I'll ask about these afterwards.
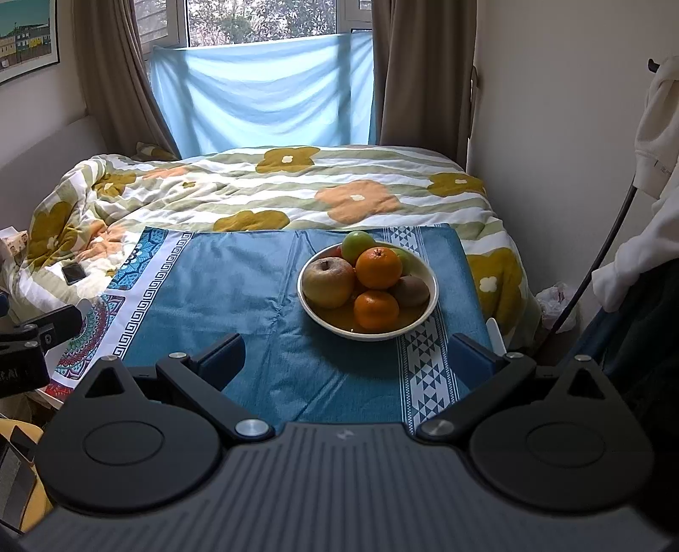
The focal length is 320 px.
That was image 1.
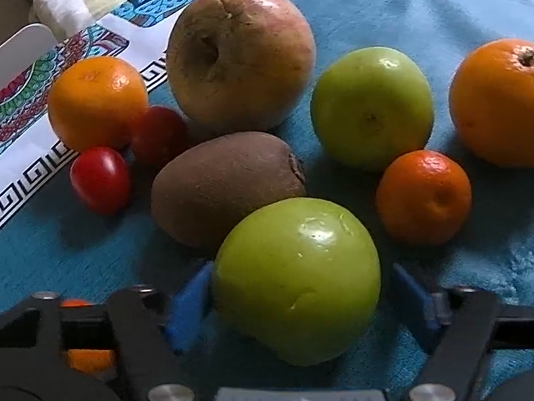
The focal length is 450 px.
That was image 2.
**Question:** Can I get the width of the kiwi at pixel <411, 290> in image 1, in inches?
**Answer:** 1.9 inches.

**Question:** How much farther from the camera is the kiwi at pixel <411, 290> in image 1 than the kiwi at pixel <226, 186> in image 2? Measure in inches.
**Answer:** 10.0 inches.

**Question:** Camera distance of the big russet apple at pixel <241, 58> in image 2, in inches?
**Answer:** 7.1 inches.

